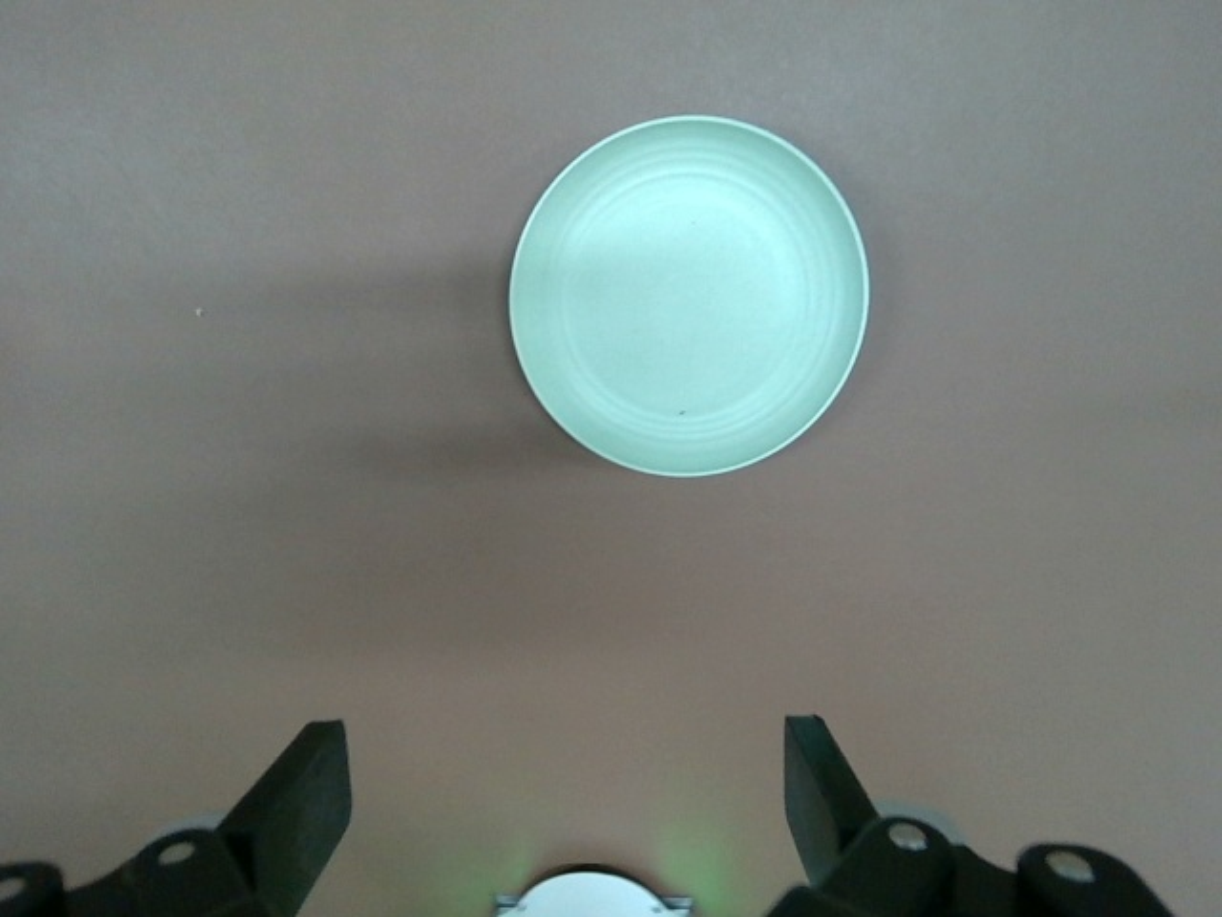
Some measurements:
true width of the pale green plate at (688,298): 227 millimeters
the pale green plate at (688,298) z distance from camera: 481 millimeters
